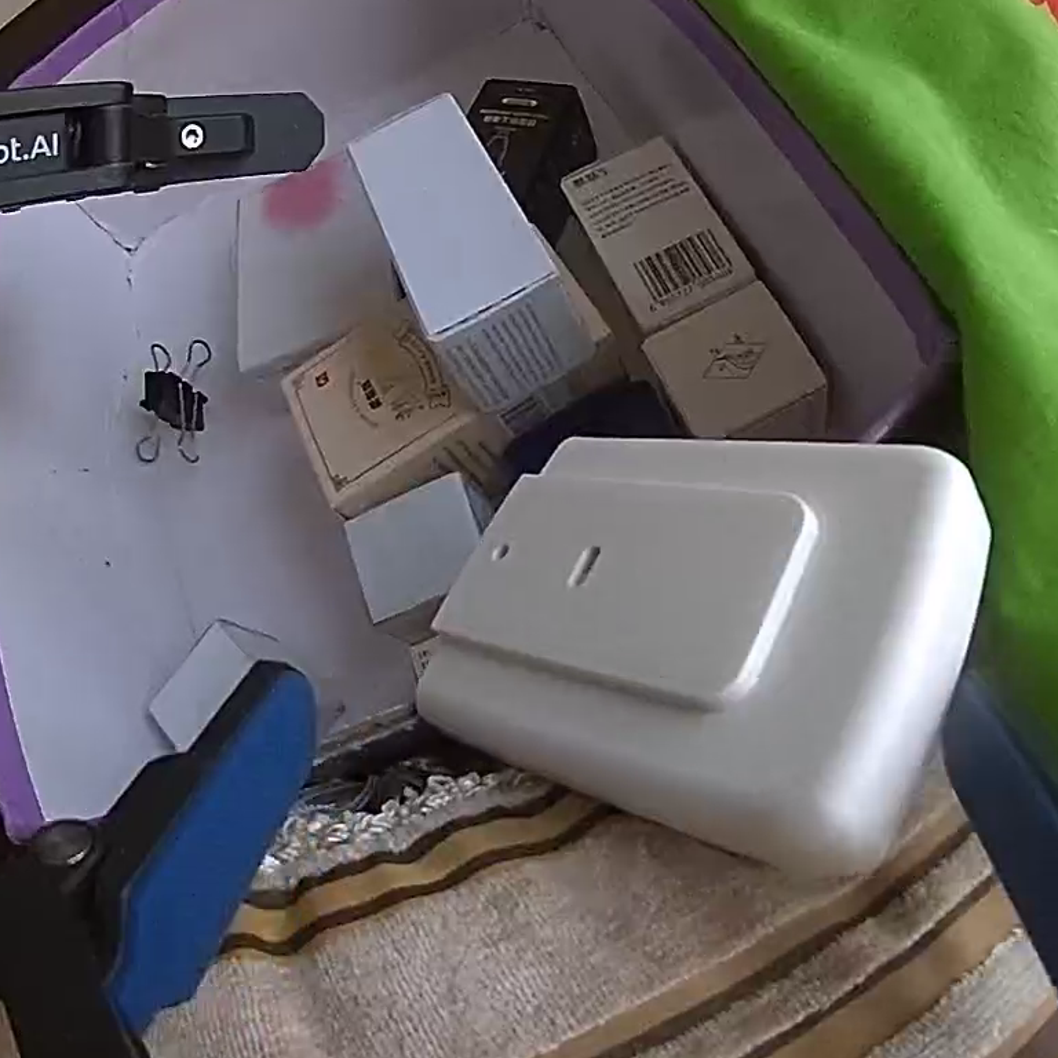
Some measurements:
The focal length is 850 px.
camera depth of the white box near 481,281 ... 20.3 centimeters
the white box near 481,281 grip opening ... 3.6 centimeters
